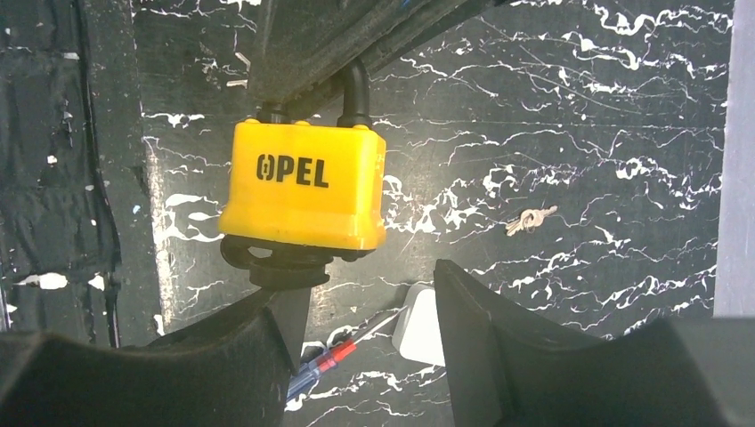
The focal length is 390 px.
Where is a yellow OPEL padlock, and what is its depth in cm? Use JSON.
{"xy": [303, 209], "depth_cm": 10.6}
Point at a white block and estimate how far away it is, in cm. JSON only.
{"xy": [418, 344], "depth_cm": 36.9}
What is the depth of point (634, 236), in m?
0.485
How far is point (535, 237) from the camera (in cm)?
43.2
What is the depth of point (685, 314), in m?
0.534
